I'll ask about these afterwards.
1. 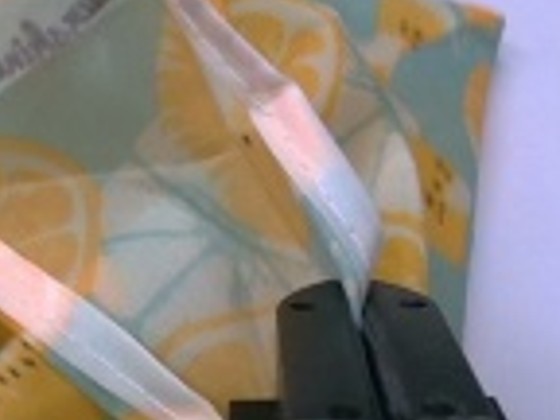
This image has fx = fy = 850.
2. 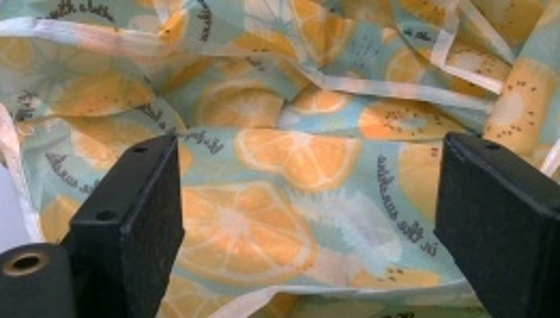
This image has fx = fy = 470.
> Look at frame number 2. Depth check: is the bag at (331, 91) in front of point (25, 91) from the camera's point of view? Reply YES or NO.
NO
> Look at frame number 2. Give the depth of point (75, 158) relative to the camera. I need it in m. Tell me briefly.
About 0.177 metres.
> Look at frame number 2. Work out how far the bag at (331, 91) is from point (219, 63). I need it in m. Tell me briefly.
About 0.061 metres, straight-line.
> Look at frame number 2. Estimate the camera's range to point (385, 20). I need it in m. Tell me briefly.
Around 0.233 metres.
